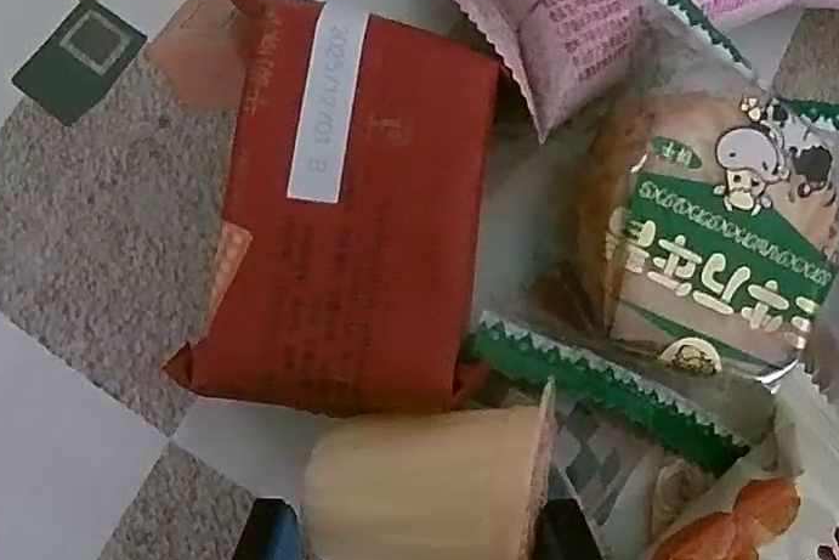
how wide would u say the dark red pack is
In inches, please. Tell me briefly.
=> Around 1.6 inches, I'd say.
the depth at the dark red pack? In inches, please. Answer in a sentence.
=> It's roughly 4.5 inches from the lens.
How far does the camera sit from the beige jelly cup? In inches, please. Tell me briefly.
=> Roughly 4.4 inches from the viewpoint.
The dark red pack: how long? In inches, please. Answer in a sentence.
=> I make the dark red pack about 2.6 inches.
